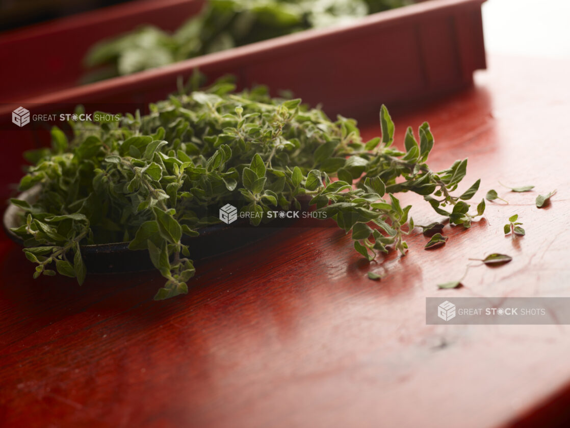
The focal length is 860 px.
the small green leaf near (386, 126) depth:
520 mm
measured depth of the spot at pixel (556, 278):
435 mm
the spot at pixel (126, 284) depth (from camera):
518 mm
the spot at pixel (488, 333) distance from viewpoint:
414 mm
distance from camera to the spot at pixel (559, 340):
401 mm
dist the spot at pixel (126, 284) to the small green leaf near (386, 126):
184 mm
